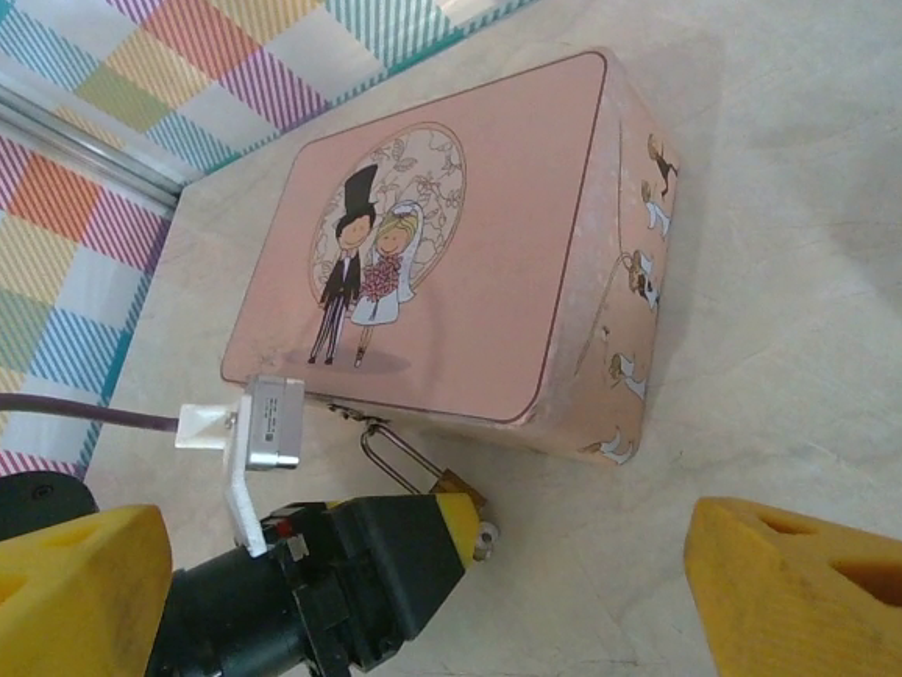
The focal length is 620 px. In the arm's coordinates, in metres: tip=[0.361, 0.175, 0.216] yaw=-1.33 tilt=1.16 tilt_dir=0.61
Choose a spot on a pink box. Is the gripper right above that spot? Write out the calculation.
Pink box: at (459, 272)
Where the gripper would land: (774, 623)
Gap right in the picture ≈ -0.070 m
Gap up in the picture ≈ 0.143 m
Picture right, in the arm's axes = (cos(yaw), sin(yaw)) = (cos(-1.33), sin(-1.33)) = (0.238, -0.971)
Picture up, in the arm's axes = (-sin(yaw), cos(yaw)) = (0.971, 0.238)
Move = gap right × picture right + gap up × picture up = -0.070 × (0.238, -0.971) + 0.143 × (0.971, 0.238) = (0.122, 0.102) m
New position = tip + move = (0.361, 0.175) + (0.122, 0.102) = (0.483, 0.277) m
Distance to move = √(0.122² + 0.102²) = 0.159 m
Lined up (within 0.02 m)? 0.159 ≥ 0.02, so no
